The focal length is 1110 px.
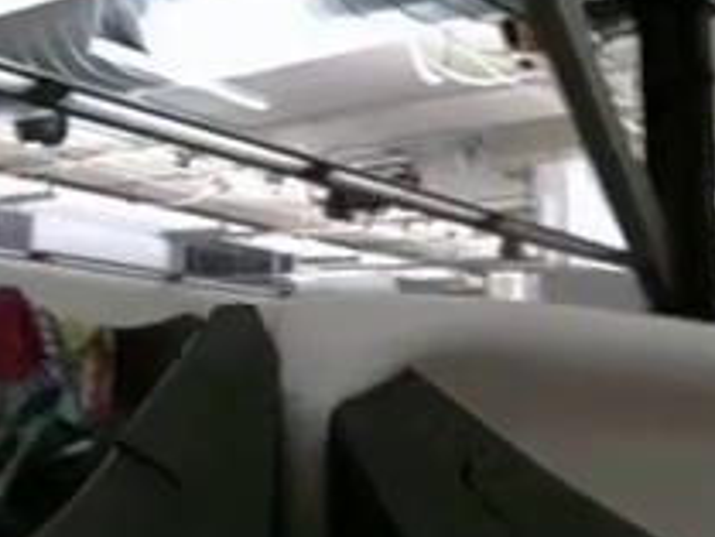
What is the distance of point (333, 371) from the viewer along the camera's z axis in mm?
91

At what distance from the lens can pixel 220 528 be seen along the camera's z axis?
64mm

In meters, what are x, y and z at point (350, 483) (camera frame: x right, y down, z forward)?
(-0.001, 0.014, 0.076)

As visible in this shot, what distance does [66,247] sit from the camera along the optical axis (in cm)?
494.9

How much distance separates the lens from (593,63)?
62.0 cm

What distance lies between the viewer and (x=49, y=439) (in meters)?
2.481

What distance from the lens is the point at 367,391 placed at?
8.6 cm

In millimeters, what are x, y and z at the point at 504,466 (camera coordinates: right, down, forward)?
(9, 13, 76)

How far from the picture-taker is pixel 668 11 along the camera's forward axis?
0.700 m

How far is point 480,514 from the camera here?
0.069m

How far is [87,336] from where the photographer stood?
271.7 cm
